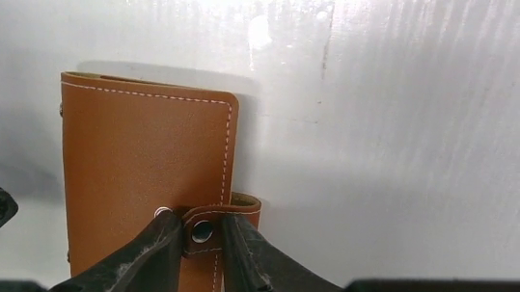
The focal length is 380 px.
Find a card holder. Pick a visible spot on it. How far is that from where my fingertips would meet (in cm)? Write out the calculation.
Where the fingertips would meet: at (209, 221), depth ~ 14.9 cm
Card holder: at (150, 146), depth ~ 14.7 cm
Forward = object depth - fingertip depth = 14.7 - 14.9 = -0.2 cm
Right of the fingertips ~ -2.3 cm
Down from the fingertips ~ -3.0 cm
Total distance = sqrt(forward**2 + right**2 + down**2) = sqrt((-0.2)**2 + (-2.3)**2 + (-3.0)**2) = 3.8 cm
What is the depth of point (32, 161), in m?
0.184
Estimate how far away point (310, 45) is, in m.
0.135
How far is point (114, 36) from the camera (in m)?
0.153
